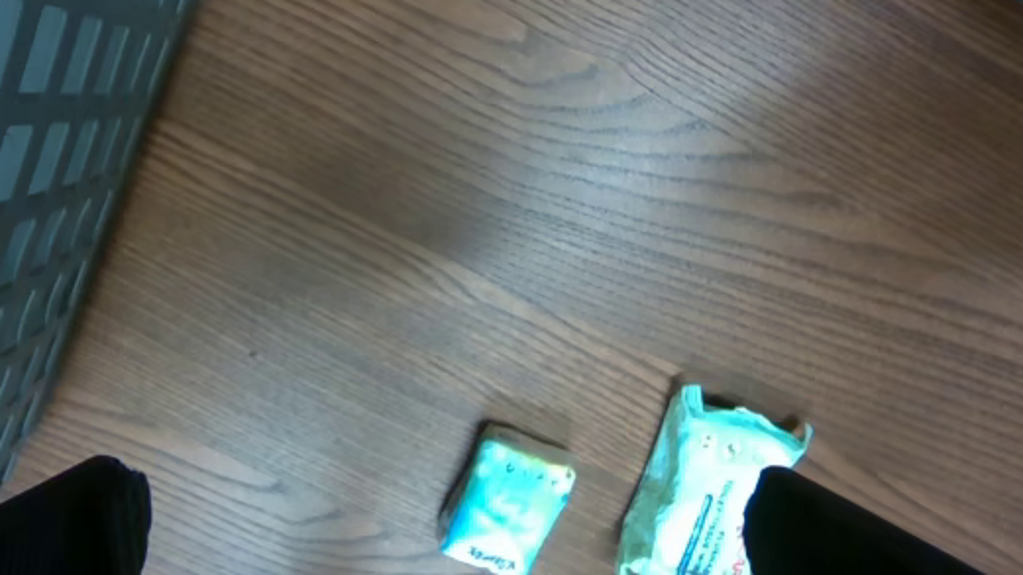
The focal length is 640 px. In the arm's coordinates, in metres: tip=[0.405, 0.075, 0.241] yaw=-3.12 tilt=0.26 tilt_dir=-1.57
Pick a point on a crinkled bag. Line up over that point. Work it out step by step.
Crinkled bag: at (719, 444)
Spot straight below the gripper: (436, 242)
Error right in the picture ≈ 0.152 m
Error up in the picture ≈ -0.102 m
Picture right, in the arm's axes = (cos(yaw), sin(yaw)) = (cos(-3.12), sin(-3.12)) = (-1.000, -0.022)
Picture up, in the arm's axes = (-sin(yaw), cos(yaw)) = (0.022, -1.000)
Move = error right * picture right + error up * picture up = 0.152 * (-1.000, -0.022) + (-0.102) * (0.022, -1.000) = (-0.154, 0.099) m
New position = tip + move = (0.405, 0.075) + (-0.154, 0.099) = (0.251, 0.174) m
Distance to move = sqrt((-0.154)^2 + 0.099^2) = 0.183 m
Lined up before moving (within 0.02 m)? 0.183 >= 0.02, so no
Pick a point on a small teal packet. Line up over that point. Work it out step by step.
Small teal packet: at (509, 497)
Spot straight below the gripper: (436, 242)
Error right in the picture ≈ 0.041 m
Error up in the picture ≈ -0.132 m
Picture right, in the arm's axes = (cos(yaw), sin(yaw)) = (cos(-3.12), sin(-3.12)) = (-1.000, -0.022)
Picture up, in the arm's axes = (-sin(yaw), cos(yaw)) = (0.022, -1.000)
Move = error right * picture right + error up * picture up = 0.041 * (-1.000, -0.022) + (-0.132) * (0.022, -1.000) = (-0.044, 0.131) m
New position = tip + move = (0.405, 0.075) + (-0.044, 0.131) = (0.361, 0.206) m
Distance to move = sqrt((-0.044)^2 + 0.131^2) = 0.138 m
Lined up before moving (within 0.02 m)? 0.138 >= 0.02, so no
